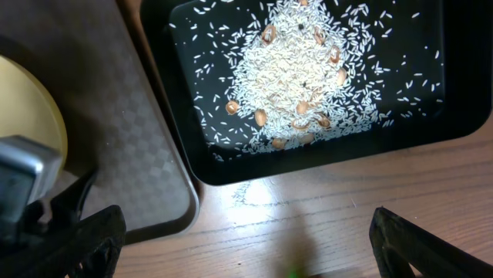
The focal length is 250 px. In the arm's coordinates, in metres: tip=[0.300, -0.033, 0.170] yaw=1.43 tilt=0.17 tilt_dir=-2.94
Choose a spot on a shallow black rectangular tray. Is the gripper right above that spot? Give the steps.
Shallow black rectangular tray: at (463, 19)
Going straight down, the gripper lands at: (255, 126)
Gap right in the picture ≈ 0.176 m
Gap up in the picture ≈ 0.100 m
Picture right, in the arm's axes = (cos(yaw), sin(yaw)) = (cos(1.43), sin(1.43)) = (0.140, 0.990)
Picture up, in the arm's axes = (-sin(yaw), cos(yaw)) = (-0.990, 0.140)
Move = gap right · picture right + gap up · picture up = 0.176 · (0.140, 0.990) + 0.100 · (-0.990, 0.140) = (-0.074, 0.188) m
New position = tip + move = (0.300, -0.033) + (-0.074, 0.188) = (0.226, 0.155) m
Length of the move = √((-0.074)² + 0.188²) = 0.202 m
Lined up (within 0.02 m)? 0.202 ≥ 0.02, so no
